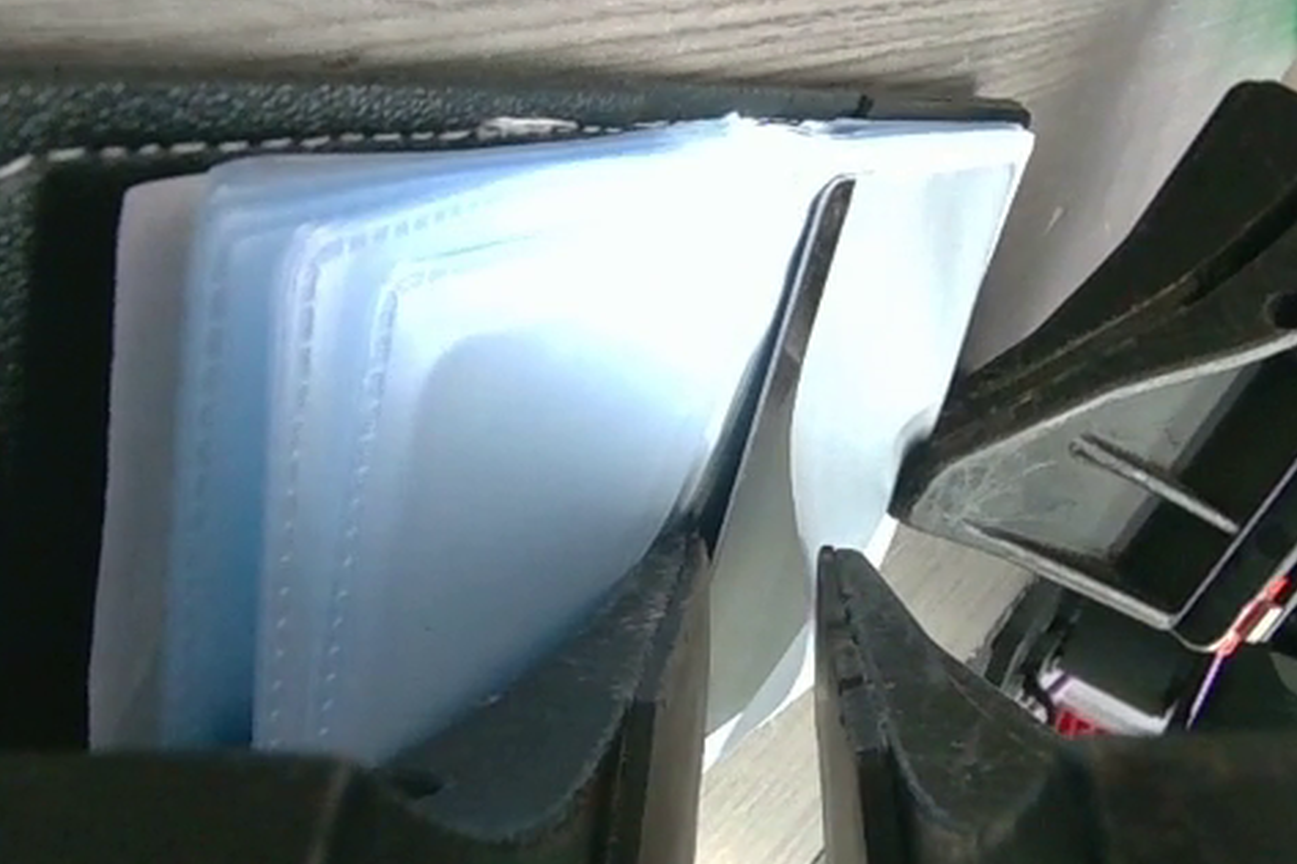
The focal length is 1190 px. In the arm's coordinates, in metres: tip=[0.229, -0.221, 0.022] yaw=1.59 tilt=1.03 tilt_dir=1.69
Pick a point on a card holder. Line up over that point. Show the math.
Card holder: pixel (4, 163)
Spot straight below the gripper: (740, 554)
Error right in the picture ≈ -0.054 m
Error up in the picture ≈ 0.087 m
Picture right, in the arm's axes = (cos(yaw), sin(yaw)) = (cos(1.59), sin(1.59)) = (-0.019, 1.000)
Picture up, in the arm's axes = (-sin(yaw), cos(yaw)) = (-1.000, -0.019)
Move = error right × picture right + error up × picture up = -0.054 × (-0.019, 1.000) + 0.087 × (-1.000, -0.019) = (-0.086, -0.056) m
Goal = tip + move = (0.229, -0.221) + (-0.086, -0.056) = (0.143, -0.277) m
Distance to move = √((-0.086)² + (-0.056)²) = 0.103 m
Lined up to begin with (within 0.02 m)? 0.103 ≥ 0.02, so no
